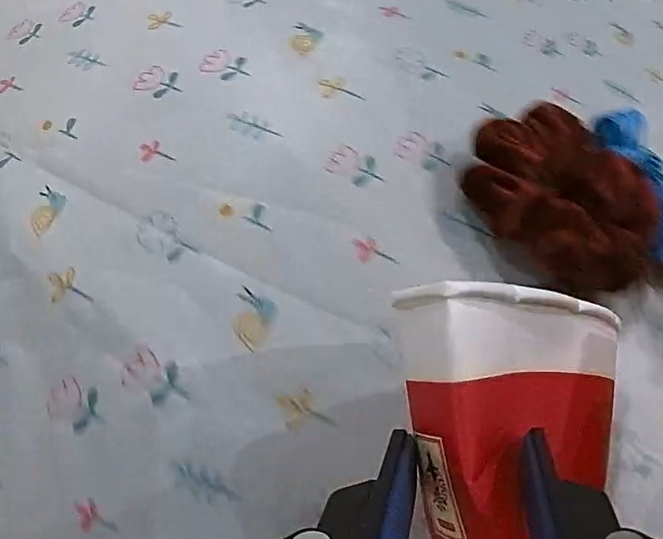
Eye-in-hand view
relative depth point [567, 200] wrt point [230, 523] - 32mm
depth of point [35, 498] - 147mm
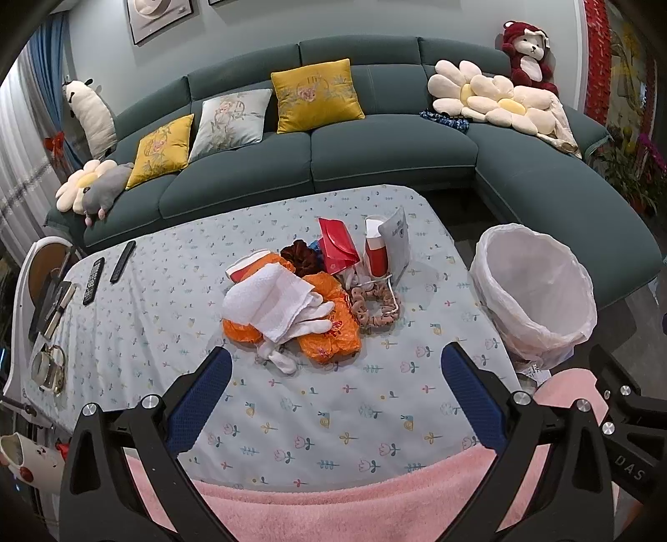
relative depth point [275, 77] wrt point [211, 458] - 818mm
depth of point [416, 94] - 1120mm
